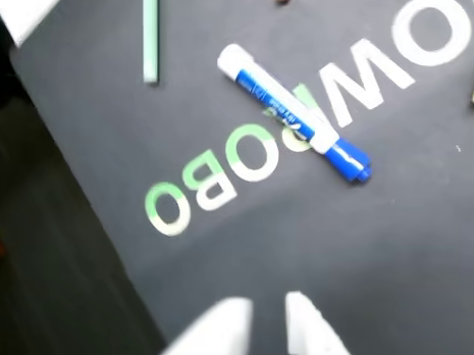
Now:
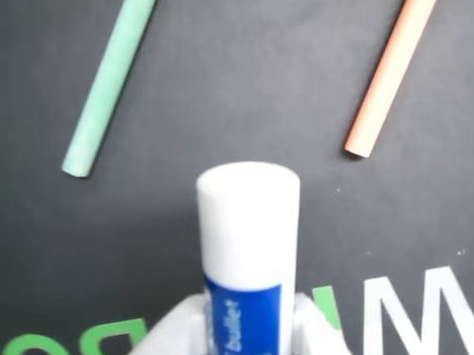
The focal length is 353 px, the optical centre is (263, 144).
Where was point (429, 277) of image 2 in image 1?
[355, 51]
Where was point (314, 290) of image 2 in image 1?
[294, 90]
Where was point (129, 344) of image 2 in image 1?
[208, 167]
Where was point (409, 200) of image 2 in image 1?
[323, 11]
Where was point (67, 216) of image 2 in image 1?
[155, 108]
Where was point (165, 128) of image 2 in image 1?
[185, 36]
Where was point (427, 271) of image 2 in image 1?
[352, 48]
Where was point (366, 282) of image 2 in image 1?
[320, 71]
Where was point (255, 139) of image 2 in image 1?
[230, 19]
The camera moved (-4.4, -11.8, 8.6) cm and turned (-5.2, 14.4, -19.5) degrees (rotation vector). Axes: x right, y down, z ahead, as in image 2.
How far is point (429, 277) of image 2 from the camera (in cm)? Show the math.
In image 1: (355, 51)
Lens distortion: small
With the camera's turn undone = (355, 51) rotated by (5.2, -14.4, 19.5) degrees = (297, 42)
Shift in y = 42 - 277 = -235 px
Pixels from centre = 42 - 144 = -102 px
Depth = (focal length * move down - pixels from centre * move ahead) / shift = (353 * (-11.8) - (-102) * 8.6) / (-235) = (-4165.4 - (-877.2)) / (-235) = -3288.2 / (-235) = 14.0 cm
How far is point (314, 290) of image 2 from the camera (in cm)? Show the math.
In image 1: (294, 90)
Lens distortion: small
With the camera's turn undone = (294, 90) rotated by (5.2, -14.4, 19.5) degrees = (228, 56)
Shift in y = 56 - 290 = -234 px
Pixels from centre = 56 - 144 = -88 px
Depth = (focal length * move down - pixels from centre * move ahead) / shift = (353 * (-11.8) - (-88) * 8.6) / (-234) = (-4165.4 - (-756.8)) / (-234) = -3408.6 / (-234) = 14.6 cm
